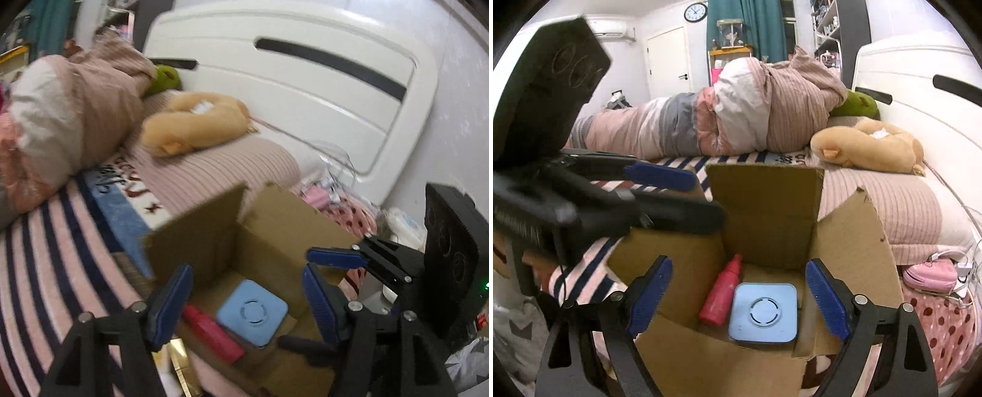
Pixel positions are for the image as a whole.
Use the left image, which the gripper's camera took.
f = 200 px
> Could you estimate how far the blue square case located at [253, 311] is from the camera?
I'd say 0.245 meters.
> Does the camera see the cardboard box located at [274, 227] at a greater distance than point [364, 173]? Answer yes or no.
no
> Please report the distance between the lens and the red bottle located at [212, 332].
The depth is 0.211 meters.
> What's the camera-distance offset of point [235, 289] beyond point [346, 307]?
Something like 0.219 meters.
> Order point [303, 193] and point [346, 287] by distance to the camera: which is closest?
Point [346, 287] is nearer the lens.
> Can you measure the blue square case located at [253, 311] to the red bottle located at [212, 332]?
0.064 meters
